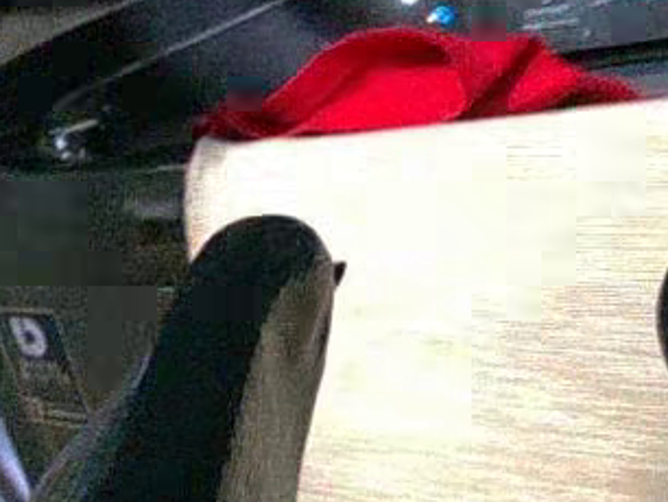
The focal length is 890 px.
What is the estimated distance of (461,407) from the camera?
1.024 feet

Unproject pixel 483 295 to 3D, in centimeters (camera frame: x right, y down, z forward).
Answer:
(5.0, 1.5, 29.6)

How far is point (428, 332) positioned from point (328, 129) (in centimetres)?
8.3

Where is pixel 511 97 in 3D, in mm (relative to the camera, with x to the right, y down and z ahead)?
(60, -52, 292)

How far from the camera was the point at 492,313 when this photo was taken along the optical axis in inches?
11.65

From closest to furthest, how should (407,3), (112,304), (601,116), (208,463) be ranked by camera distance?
(208,463), (601,116), (112,304), (407,3)

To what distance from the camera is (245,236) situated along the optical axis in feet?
0.330

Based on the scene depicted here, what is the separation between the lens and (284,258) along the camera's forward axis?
95mm

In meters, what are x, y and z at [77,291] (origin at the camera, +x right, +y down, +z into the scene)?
(-0.109, 0.017, 0.397)

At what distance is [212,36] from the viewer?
58.4 centimetres

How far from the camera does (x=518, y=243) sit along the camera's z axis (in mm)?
285

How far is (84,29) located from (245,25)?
0.126 meters

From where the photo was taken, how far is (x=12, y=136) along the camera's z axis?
42.9 cm

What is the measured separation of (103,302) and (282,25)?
1.004ft

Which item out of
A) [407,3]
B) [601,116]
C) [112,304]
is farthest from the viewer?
[407,3]

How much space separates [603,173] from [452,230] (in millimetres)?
55

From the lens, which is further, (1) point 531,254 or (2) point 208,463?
(1) point 531,254

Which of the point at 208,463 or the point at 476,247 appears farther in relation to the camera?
the point at 476,247

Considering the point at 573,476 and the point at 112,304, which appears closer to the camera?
the point at 573,476

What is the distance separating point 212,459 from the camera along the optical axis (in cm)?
6.4

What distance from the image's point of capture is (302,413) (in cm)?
9.9

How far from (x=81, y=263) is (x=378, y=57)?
159 millimetres

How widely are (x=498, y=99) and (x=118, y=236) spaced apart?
6.69 inches
